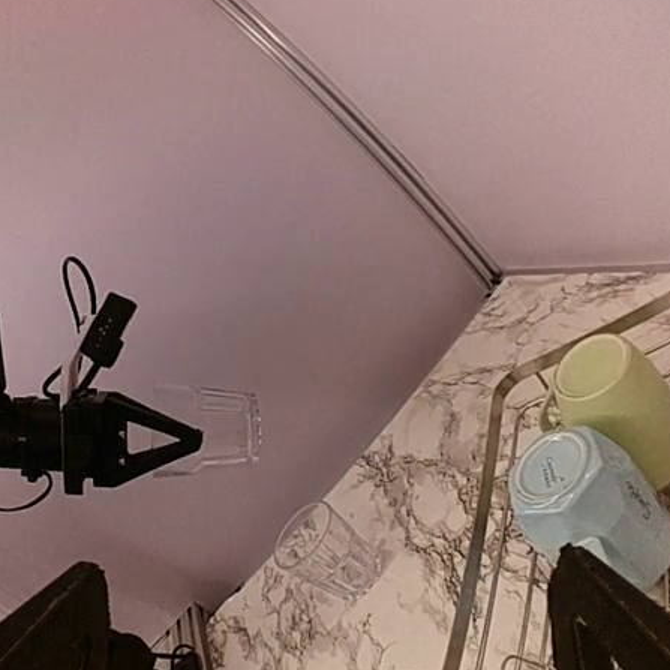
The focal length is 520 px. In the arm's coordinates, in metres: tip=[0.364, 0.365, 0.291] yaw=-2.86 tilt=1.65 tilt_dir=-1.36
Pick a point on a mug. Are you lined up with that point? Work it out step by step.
Mug: at (607, 388)
Spot straight below the gripper: below the picture
Offset right in the picture ≈ 0.095 m
Offset up in the picture ≈ 0.178 m
Picture right, in the arm's axes = (cos(yaw), sin(yaw)) = (cos(-2.86), sin(-2.86)) = (-0.961, -0.278)
Picture up, in the arm's axes = (-sin(yaw), cos(yaw)) = (0.278, -0.961)
Move = offset right · picture right + offset up · picture up = 0.095 · (-0.961, -0.278) + 0.178 · (0.278, -0.961) = (-0.042, -0.197) m
Target = tip + move = (0.364, 0.365) + (-0.042, -0.197) = (0.322, 0.168) m
Distance to move = √((-0.042)² + (-0.197)²) = 0.201 m
Lined up (within 0.02 m)? 0.201 ≥ 0.02, so no
